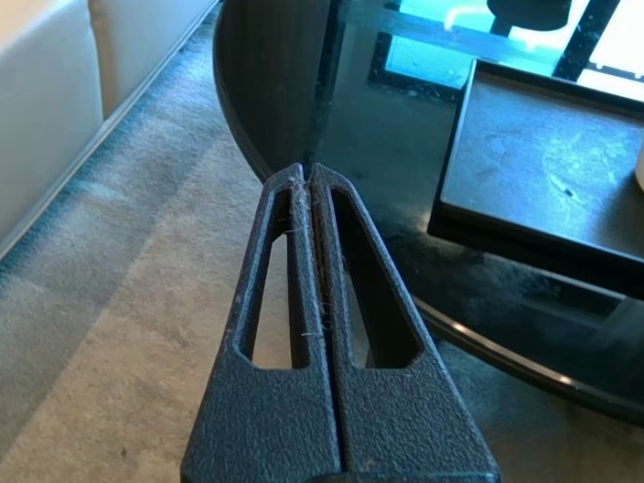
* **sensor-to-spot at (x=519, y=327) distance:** 47 cm
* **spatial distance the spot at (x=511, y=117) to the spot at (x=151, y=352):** 60 cm
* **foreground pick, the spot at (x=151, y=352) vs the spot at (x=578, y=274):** the spot at (x=578, y=274)
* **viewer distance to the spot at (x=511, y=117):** 63 cm
